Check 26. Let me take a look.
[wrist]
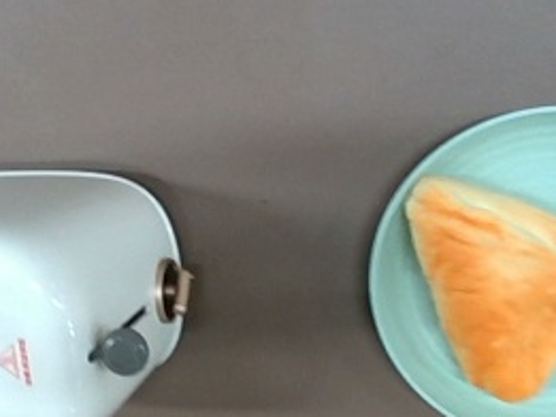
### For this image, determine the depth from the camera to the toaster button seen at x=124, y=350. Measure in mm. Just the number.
388

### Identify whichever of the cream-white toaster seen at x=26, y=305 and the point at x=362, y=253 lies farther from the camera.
point at x=362, y=253

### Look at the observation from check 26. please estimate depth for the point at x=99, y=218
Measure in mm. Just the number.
444

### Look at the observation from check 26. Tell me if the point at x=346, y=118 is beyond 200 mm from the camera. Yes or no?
yes

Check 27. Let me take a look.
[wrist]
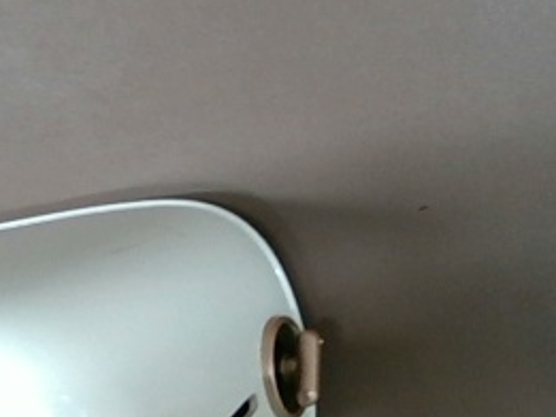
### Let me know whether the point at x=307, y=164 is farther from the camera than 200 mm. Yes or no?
yes

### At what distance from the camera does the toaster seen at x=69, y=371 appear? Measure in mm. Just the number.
210

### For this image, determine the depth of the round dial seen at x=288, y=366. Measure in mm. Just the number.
303

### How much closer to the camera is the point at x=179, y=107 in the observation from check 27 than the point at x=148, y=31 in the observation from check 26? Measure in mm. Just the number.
155

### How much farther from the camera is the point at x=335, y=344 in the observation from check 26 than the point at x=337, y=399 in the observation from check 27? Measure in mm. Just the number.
170

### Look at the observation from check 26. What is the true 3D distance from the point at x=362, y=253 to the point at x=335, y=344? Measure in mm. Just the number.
61

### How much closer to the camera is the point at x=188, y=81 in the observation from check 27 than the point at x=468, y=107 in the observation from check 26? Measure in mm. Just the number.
132

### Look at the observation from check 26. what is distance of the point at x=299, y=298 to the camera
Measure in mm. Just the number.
515

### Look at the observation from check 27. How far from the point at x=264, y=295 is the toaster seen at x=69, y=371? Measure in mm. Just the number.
112

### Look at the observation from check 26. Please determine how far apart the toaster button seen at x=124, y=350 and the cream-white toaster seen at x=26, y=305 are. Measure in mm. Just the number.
51

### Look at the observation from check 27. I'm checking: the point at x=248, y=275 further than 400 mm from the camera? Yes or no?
no

